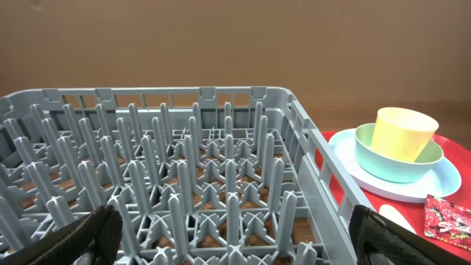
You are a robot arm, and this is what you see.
The shiny red wrapper @ column 447, row 216, left or right of the fingertips, and how much?
=> The left-right offset of the shiny red wrapper @ column 447, row 216 with respect to the end effector is 259 millimeters to the right.
Are my finger tips less than 200 millimeters off from the bowl @ column 394, row 170? Return a boolean.
=> false
Looking at this frame, how far are the fingertips from the yellow cup @ column 406, row 128?
=> The yellow cup @ column 406, row 128 sits 329 millimeters from the gripper's fingertips.
How far must the jaws travel forward to reach the level of the shiny red wrapper @ column 447, row 216?
=> The along-axis distance from the fingertips to the shiny red wrapper @ column 447, row 216 works out to 145 millimeters.
